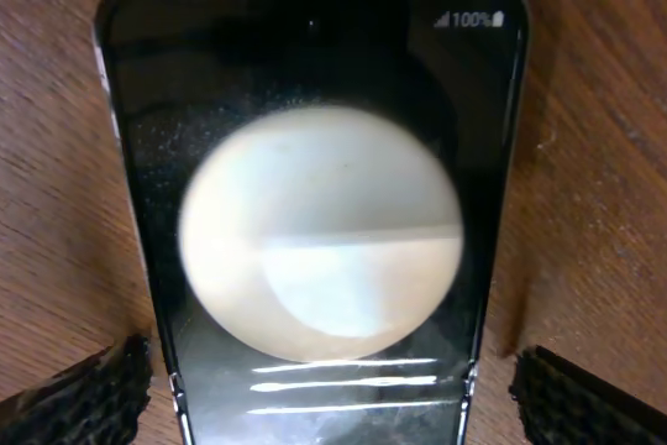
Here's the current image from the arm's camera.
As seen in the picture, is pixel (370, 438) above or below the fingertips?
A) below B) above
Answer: A
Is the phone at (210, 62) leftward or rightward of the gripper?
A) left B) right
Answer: A
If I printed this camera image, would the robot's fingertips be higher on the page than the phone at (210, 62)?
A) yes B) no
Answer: B
